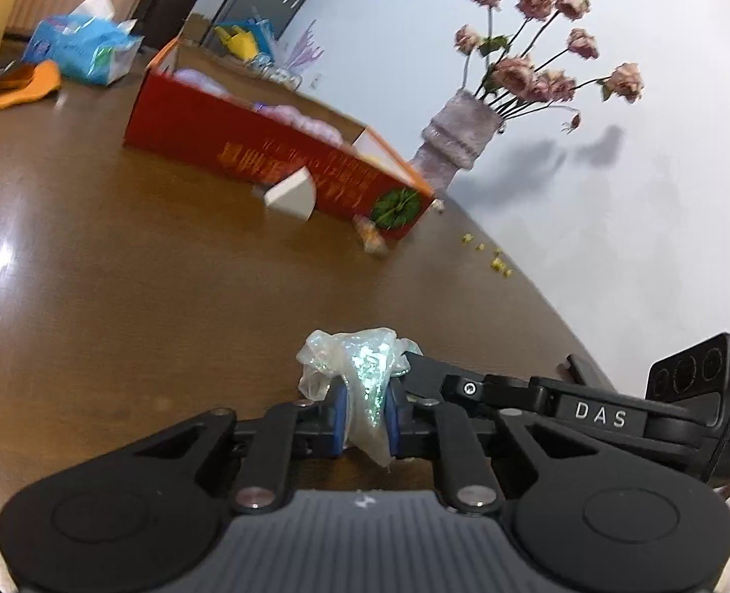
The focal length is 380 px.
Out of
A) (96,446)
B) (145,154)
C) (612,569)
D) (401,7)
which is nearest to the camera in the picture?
(612,569)

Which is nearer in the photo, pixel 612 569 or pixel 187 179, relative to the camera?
pixel 612 569

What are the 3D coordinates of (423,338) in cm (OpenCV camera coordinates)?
(4.7, 3.4, 30.1)

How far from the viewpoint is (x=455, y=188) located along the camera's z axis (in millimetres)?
989

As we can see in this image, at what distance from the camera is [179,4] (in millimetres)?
2885

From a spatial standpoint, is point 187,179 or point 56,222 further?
point 187,179

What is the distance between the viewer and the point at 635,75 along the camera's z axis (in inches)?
19.26

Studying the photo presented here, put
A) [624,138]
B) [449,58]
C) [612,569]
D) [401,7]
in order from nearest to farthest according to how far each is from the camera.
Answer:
[612,569] → [624,138] → [449,58] → [401,7]

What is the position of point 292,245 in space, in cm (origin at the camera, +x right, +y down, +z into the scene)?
(-5.6, -4.0, 29.0)

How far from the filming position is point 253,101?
44.9 centimetres

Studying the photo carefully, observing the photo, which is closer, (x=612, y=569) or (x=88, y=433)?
(x=612, y=569)

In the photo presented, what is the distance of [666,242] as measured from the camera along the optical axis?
1.835ft

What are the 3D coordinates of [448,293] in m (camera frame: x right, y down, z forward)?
(0.091, -0.003, 0.409)

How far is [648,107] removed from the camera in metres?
0.583

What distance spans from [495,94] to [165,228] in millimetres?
688

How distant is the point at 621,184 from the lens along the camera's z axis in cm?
64.0

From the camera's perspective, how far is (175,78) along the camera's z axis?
0.740 ft

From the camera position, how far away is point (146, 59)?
0.450 metres

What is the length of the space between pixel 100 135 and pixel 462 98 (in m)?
0.670

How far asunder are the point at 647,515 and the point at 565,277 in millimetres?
784

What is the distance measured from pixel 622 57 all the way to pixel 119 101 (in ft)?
3.311

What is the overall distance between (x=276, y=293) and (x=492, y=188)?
0.811 meters

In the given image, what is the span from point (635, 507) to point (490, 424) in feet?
0.160
